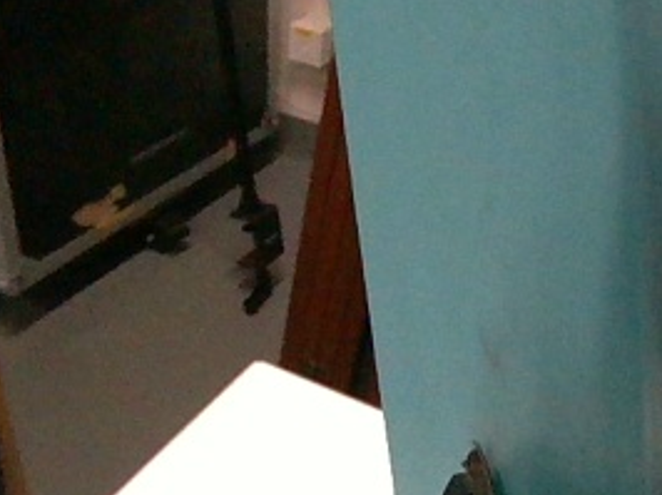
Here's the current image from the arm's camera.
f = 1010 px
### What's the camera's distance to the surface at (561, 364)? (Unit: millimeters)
It's about 75mm away.

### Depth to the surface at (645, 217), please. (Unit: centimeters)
Its depth is about 6.1cm.

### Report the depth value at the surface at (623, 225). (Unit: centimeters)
I'd estimate 6.4cm.

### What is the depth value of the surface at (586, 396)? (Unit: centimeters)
I'd estimate 7.2cm.

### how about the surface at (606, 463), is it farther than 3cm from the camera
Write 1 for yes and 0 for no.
1

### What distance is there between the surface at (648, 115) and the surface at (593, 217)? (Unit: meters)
I get 0.010m.

